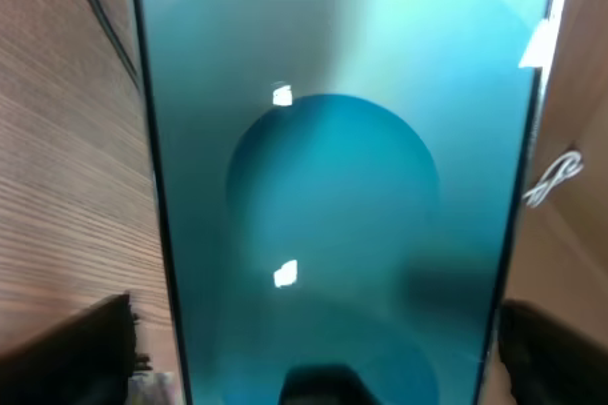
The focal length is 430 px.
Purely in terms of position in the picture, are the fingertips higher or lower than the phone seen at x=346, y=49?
lower

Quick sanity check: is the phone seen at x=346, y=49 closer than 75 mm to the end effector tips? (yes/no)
yes

